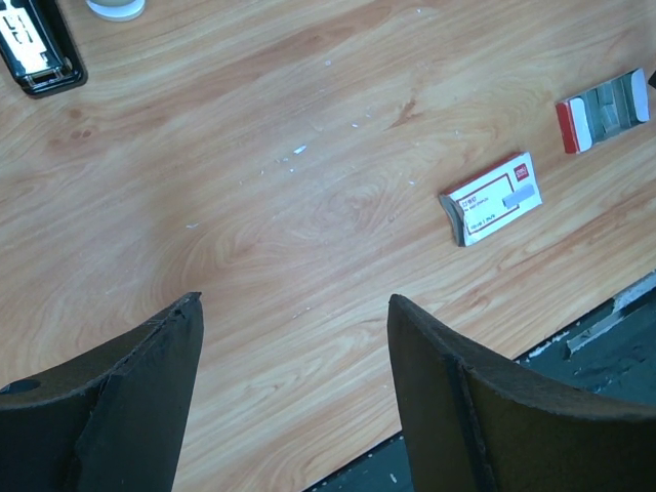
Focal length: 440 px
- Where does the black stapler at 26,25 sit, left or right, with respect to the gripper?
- Left.
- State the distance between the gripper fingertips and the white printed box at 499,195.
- Around 8.2 inches.
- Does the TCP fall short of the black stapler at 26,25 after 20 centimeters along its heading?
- Nope.
